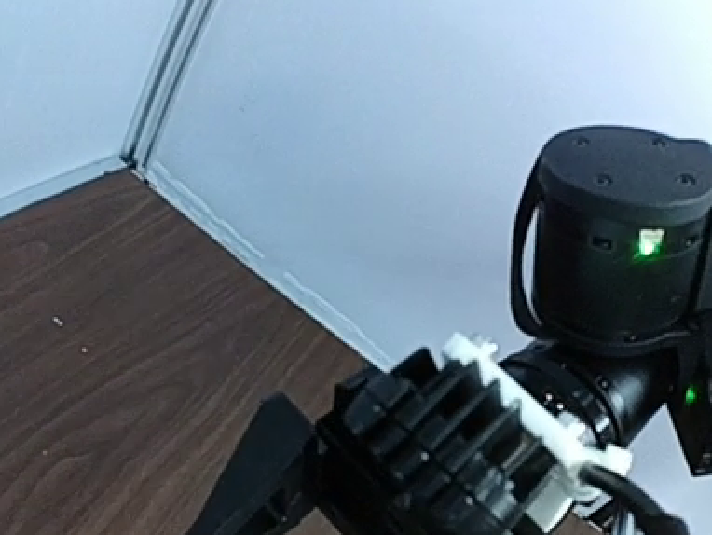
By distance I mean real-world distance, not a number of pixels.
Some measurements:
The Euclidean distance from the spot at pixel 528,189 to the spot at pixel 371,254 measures 46.5 centimeters.
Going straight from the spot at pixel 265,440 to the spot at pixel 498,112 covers 45.6 centimeters.
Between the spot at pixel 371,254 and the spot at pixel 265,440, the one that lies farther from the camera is the spot at pixel 371,254.
